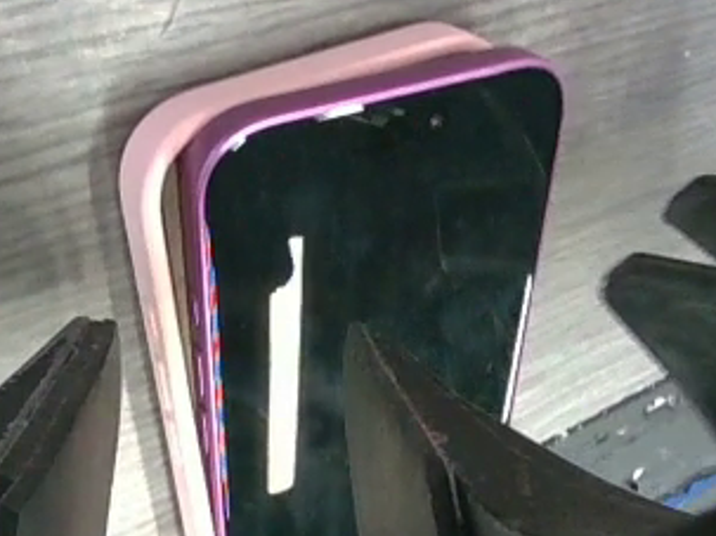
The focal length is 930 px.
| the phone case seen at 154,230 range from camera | 141 mm |
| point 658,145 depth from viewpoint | 236 mm |
